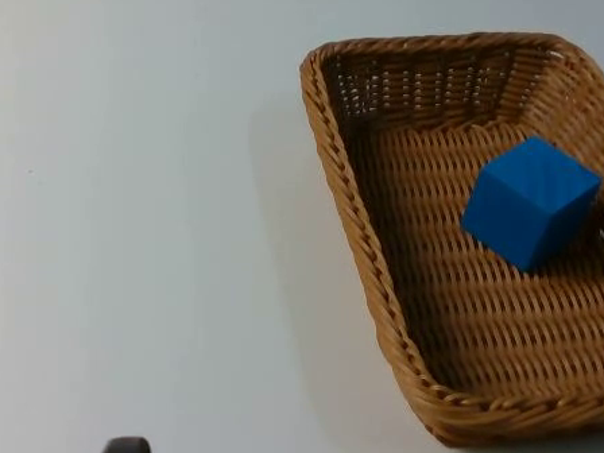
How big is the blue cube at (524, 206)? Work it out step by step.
Physical span: about 6.9 cm
Edge pixels: (494, 251), (562, 153)
Span in the image = sqrt((562 - 494)^2 + (251 - 153)^2) = 119 px
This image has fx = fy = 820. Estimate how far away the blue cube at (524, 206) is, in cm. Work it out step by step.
Depth = focal length * physical span / span in the image = 820 * 6.9 / 119 = 47.5 cm
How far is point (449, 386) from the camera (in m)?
0.445
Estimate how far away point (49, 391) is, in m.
0.453
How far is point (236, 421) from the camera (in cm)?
44.3
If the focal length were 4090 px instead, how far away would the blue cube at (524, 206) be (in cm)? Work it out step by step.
Depth = focal length * physical span / span in the image = 4090 * 6.9 / 119 = 237.2 cm
